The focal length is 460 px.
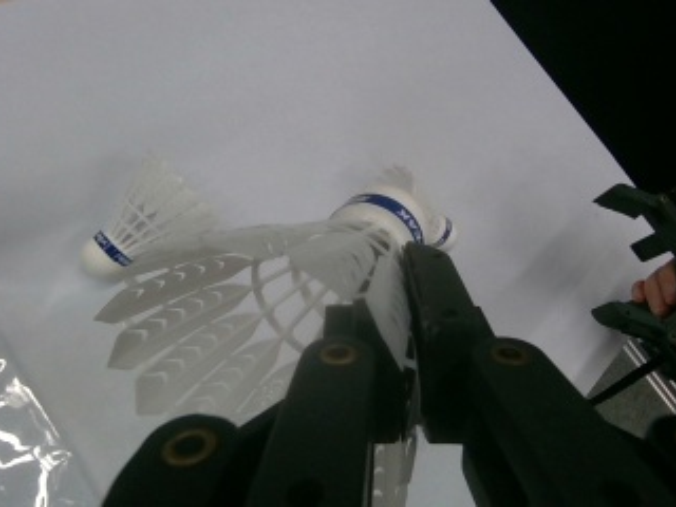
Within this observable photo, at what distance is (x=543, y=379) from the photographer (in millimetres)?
64

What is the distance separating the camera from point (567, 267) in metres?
0.435

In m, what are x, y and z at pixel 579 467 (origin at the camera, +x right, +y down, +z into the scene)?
(0.026, 0.023, 0.048)

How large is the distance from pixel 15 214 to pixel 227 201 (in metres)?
0.128

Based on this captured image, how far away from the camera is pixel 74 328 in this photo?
0.278 metres

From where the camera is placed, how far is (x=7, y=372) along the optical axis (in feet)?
0.850

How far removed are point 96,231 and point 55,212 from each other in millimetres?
26

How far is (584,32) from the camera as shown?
58.8cm

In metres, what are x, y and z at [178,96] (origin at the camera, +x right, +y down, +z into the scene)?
(-0.120, -0.119, 0.348)

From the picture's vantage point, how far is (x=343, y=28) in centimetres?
42.8

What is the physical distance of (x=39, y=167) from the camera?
29.9cm

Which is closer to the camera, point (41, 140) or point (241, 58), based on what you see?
point (41, 140)

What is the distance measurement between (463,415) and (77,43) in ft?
1.229

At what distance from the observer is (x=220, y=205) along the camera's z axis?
334 millimetres

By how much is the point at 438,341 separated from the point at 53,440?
26.5 cm

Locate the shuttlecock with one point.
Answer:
[370,248]

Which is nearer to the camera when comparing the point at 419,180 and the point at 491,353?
the point at 491,353

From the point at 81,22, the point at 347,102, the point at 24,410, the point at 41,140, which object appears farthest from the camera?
the point at 347,102
